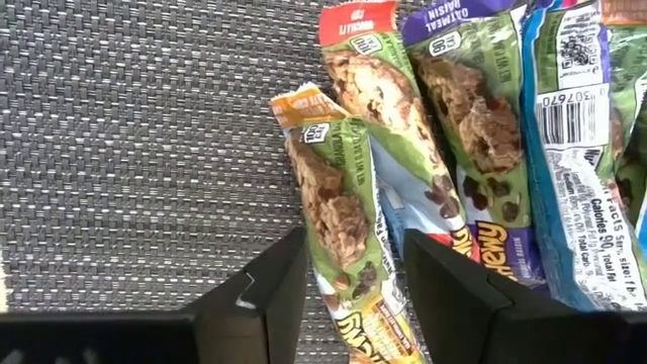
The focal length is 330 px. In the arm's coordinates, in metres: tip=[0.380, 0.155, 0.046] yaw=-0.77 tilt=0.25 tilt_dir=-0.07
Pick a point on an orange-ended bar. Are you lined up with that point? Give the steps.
Orange-ended bar: pixel (333, 192)
Going straight down, the gripper lands at: (352, 236)
Error right in the picture ~ -0.007 m
Error up in the picture ~ 0.017 m
Picture right, in the arm's axes = (cos(yaw), sin(yaw)) = (cos(-0.77), sin(-0.77)) = (0.718, -0.696)
Picture up, in the arm's axes = (-sin(yaw), cos(yaw)) = (0.696, 0.718)
Move = error right * picture right + error up * picture up = -0.007 * (0.718, -0.696) + 0.017 * (0.696, 0.718) = (0.007, 0.017) m
Target = tip + move = (0.380, 0.155) + (0.007, 0.017) = (0.387, 0.172) m
Length of the move = sqrt(0.007**2 + 0.017**2) = 0.018 m
Lined up (within 0.02 m)? 0.018 < 0.02, so yes
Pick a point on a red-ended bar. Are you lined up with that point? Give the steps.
Red-ended bar: pixel (379, 81)
Going straight down, the gripper lands at: (352, 236)
Error right in the picture ~ 0.009 m
Error up in the picture ~ 0.053 m
Picture right, in the arm's axes = (cos(yaw), sin(yaw)) = (cos(-0.77), sin(-0.77)) = (0.718, -0.696)
Picture up, in the arm's axes = (-sin(yaw), cos(yaw)) = (0.696, 0.718)
Move = error right * picture right + error up * picture up = 0.009 * (0.718, -0.696) + 0.053 * (0.696, 0.718) = (0.043, 0.032) m
Target = tip + move = (0.380, 0.155) + (0.043, 0.032) = (0.423, 0.187) m
Length of the move = sqrt(0.043**2 + 0.032**2) = 0.054 m
Lined up (within 0.02 m)? 0.054 >= 0.02, so no
